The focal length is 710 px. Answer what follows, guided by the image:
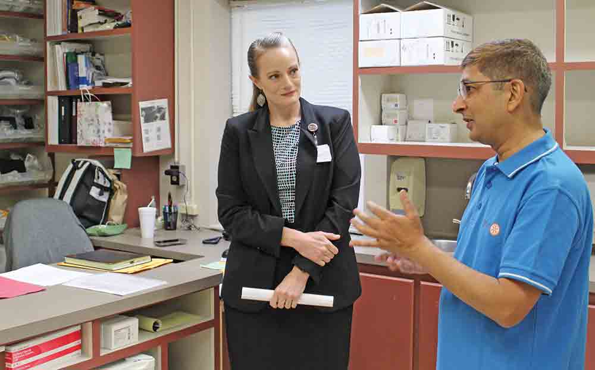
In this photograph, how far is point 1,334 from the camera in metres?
2.20

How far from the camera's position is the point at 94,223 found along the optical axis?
4.27m

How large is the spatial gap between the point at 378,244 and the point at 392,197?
2215 millimetres

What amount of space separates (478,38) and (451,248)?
3.44ft

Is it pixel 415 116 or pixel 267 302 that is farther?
pixel 415 116

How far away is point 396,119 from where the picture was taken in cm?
359

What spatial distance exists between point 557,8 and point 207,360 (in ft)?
6.96

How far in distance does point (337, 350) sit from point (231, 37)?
2.54 meters

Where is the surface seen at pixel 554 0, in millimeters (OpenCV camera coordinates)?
(1206, -863, 3326)

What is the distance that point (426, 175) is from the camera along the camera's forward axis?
3.71m

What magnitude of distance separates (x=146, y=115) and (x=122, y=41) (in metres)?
0.65

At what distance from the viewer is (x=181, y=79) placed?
4.40 meters

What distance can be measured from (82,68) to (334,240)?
2.75 metres

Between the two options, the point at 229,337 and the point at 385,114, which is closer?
the point at 229,337

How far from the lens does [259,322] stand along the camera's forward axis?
245 cm

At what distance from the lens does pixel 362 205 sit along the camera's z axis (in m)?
3.95

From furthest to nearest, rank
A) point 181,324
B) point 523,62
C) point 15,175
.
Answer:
point 15,175
point 181,324
point 523,62

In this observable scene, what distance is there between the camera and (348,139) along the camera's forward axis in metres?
2.48

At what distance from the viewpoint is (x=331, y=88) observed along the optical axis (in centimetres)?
410

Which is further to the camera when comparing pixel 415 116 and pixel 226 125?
pixel 415 116

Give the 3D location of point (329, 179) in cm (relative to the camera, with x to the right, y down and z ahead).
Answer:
(11, -2, 243)

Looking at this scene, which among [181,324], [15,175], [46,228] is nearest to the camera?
[181,324]

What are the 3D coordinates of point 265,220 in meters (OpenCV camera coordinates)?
(-0.11, 0.12, 2.36)
